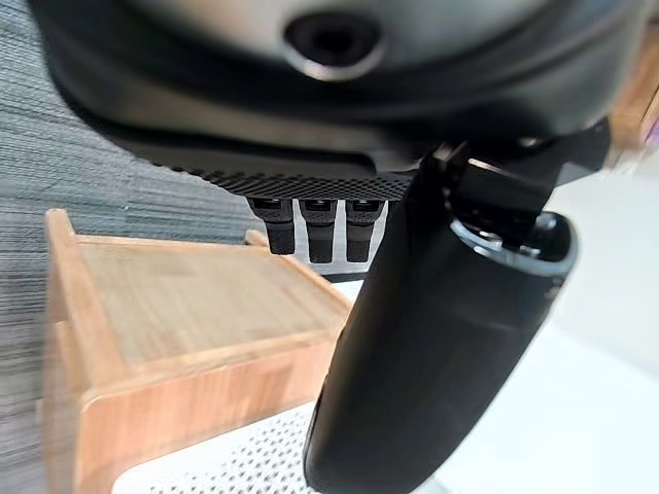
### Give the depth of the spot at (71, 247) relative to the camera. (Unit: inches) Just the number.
16.7

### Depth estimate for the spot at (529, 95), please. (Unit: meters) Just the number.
0.048

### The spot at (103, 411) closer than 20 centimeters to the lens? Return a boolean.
false

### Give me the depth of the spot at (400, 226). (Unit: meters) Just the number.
0.062

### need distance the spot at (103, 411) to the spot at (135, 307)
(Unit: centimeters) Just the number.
13.1

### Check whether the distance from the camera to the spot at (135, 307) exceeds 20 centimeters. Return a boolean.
true

